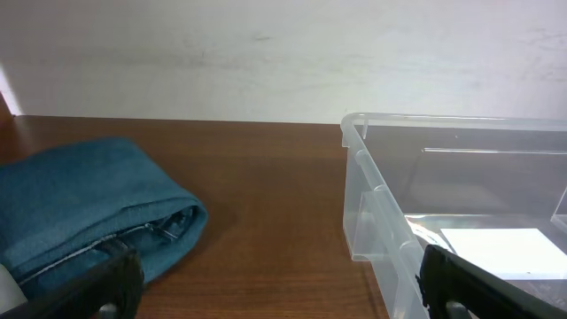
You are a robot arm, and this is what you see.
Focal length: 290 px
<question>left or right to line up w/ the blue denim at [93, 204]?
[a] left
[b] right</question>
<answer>a</answer>
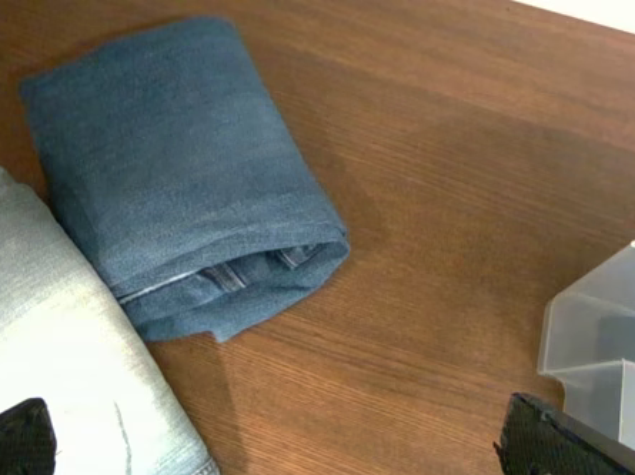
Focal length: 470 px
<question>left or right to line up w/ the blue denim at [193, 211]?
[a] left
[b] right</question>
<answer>a</answer>
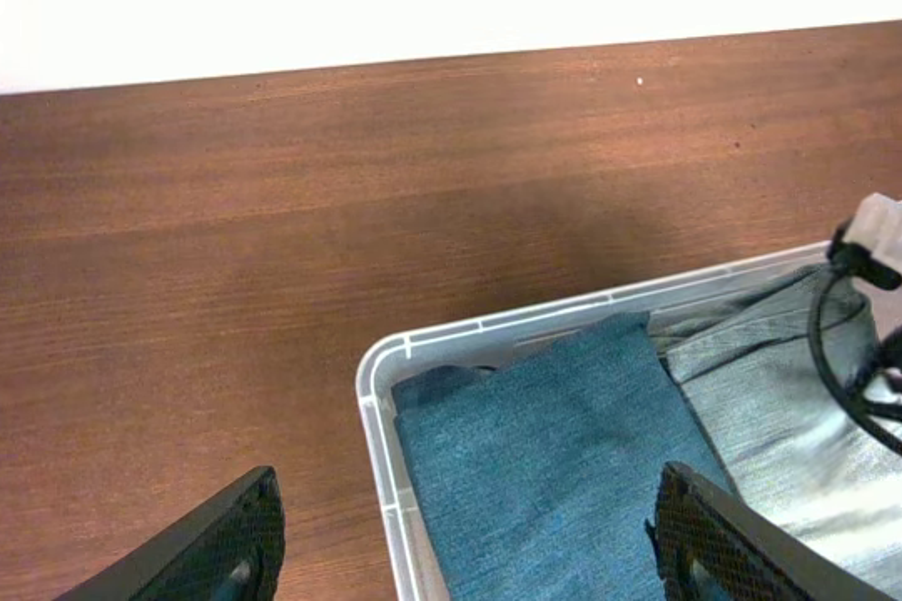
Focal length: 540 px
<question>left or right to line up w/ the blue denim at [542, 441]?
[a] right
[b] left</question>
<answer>a</answer>
